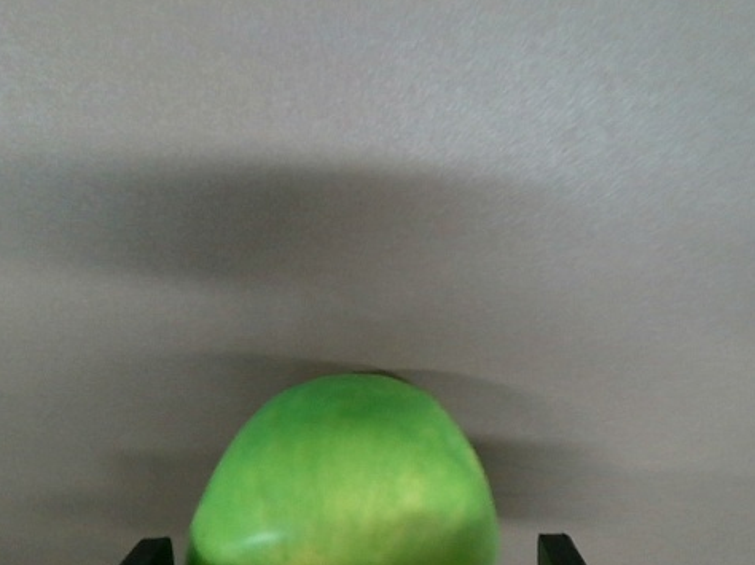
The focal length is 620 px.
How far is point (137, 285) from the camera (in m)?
0.183
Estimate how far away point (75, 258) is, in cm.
18.1
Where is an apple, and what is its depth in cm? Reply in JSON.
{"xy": [346, 538], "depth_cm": 12.8}
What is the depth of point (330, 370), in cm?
18.8
